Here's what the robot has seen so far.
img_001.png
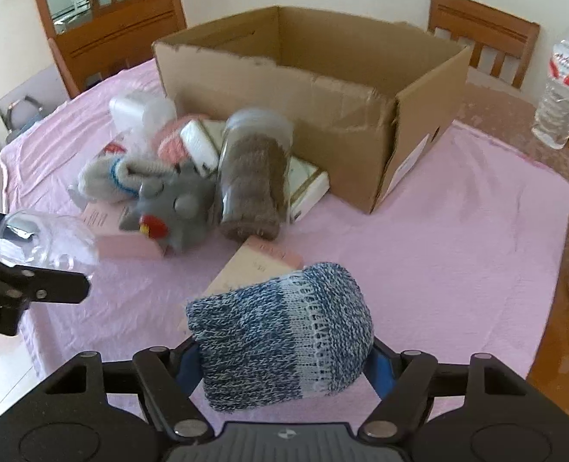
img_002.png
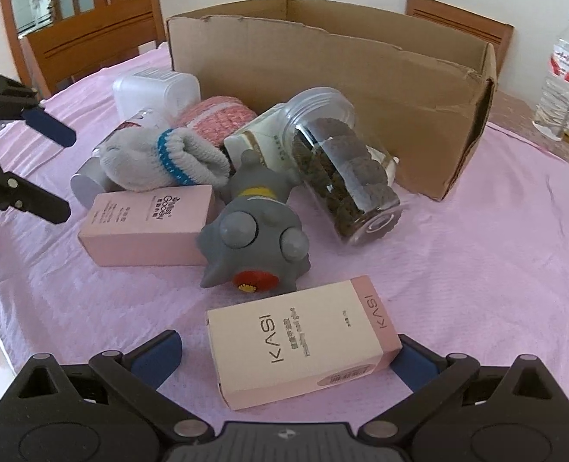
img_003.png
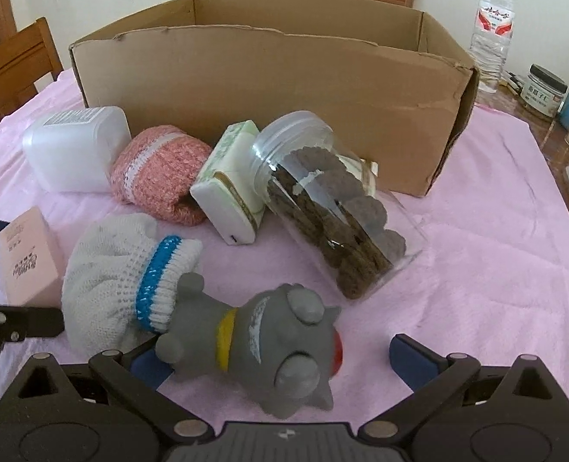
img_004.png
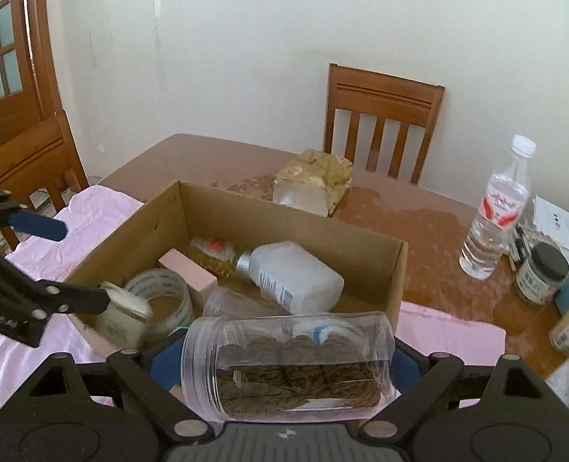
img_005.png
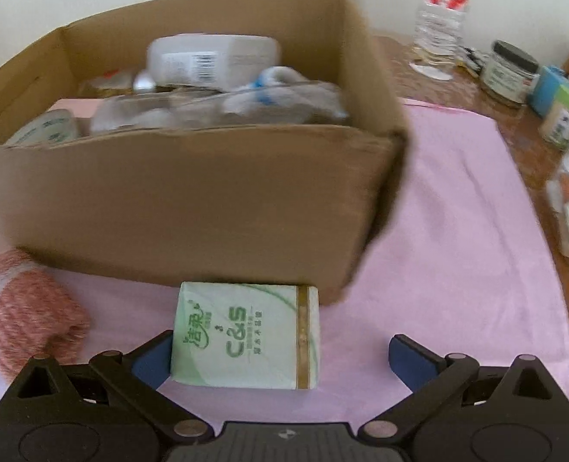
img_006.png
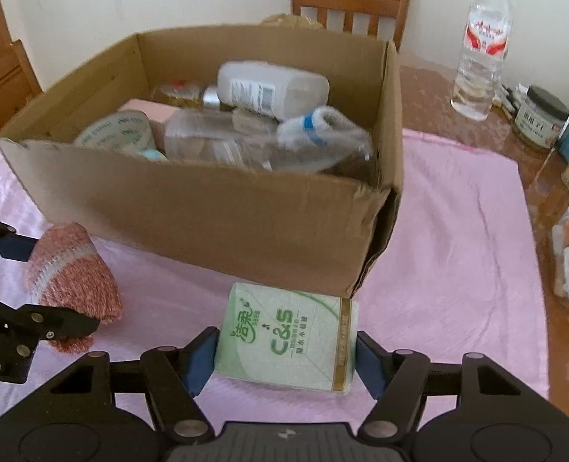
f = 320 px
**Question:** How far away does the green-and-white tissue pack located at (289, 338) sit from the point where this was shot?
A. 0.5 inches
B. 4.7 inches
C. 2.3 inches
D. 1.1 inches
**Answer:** B

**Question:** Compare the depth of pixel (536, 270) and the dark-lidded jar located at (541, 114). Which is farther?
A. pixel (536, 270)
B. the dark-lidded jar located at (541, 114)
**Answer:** B

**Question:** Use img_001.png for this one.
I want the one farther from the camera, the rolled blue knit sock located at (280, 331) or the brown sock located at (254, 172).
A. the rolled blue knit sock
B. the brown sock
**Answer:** B

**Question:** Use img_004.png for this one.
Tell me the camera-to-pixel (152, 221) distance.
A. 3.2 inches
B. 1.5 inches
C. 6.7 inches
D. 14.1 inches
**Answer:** D

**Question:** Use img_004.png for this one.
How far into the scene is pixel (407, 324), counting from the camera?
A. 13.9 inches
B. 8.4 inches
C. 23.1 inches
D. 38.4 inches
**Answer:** A

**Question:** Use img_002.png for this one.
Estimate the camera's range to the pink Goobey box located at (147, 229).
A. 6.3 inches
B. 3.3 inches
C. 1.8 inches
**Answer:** A

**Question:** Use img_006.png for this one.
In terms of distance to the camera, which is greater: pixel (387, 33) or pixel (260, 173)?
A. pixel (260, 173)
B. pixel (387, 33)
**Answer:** B

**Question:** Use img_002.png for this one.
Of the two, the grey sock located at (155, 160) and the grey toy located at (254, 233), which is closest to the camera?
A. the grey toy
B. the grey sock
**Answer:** A

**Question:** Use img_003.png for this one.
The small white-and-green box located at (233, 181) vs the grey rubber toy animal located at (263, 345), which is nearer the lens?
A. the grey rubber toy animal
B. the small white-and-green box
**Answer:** A

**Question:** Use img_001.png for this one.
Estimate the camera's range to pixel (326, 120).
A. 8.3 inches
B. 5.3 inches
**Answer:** A

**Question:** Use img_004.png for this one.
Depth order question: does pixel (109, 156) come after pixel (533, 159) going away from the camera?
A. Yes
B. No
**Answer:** A

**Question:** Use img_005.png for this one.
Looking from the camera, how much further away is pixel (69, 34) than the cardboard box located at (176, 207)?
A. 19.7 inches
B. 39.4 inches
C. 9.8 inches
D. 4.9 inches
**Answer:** D

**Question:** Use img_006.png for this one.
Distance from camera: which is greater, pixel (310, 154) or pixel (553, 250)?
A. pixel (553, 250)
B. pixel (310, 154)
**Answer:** A

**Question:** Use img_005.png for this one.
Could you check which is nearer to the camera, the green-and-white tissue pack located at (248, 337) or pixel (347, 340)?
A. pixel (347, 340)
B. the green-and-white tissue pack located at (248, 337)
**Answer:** B

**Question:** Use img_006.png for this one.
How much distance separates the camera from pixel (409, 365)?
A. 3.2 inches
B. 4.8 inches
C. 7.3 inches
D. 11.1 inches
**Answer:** A

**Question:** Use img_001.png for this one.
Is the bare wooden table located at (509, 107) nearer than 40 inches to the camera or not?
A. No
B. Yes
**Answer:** B

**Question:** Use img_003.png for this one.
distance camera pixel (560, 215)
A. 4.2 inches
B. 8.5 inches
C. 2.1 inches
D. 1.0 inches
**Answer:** B

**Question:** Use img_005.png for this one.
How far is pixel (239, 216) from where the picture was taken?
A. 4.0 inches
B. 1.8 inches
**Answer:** A

